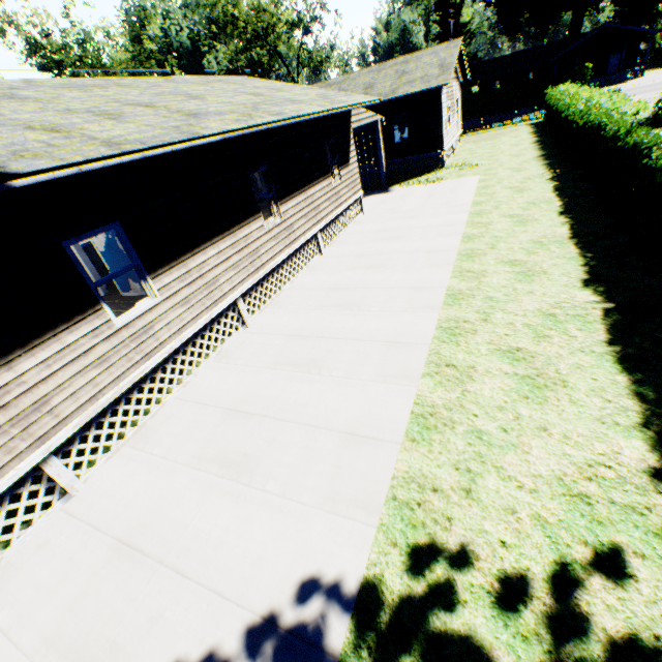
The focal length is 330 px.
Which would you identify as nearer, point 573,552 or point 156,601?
point 573,552

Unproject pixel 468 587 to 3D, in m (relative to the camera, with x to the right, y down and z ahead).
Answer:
(1.41, 2.63, 3.40)

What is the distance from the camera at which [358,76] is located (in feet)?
78.3

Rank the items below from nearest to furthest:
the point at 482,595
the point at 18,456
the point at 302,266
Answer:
the point at 482,595 → the point at 18,456 → the point at 302,266

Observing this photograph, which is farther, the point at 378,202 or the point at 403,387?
the point at 378,202

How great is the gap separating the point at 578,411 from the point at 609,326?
2.39 meters

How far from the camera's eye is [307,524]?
4273mm

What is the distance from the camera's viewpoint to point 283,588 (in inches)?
147

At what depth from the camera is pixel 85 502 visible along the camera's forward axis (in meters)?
5.35

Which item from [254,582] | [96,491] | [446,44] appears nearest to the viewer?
[254,582]

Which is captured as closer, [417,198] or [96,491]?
[96,491]

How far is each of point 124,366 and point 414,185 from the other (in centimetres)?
1826

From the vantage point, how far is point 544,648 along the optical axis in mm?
2928

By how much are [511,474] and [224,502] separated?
395 cm

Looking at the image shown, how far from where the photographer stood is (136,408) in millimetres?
6445

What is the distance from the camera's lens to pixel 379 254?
11.5 metres

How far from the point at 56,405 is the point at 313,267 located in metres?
8.38

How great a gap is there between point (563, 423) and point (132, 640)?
19.5 ft

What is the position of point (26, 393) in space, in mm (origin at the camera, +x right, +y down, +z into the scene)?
(-4451, 914, 4836)

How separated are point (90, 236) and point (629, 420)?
857cm

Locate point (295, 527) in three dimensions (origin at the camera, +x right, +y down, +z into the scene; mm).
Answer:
(-462, 2538, 4285)

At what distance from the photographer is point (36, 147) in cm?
439

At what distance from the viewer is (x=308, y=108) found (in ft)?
31.8
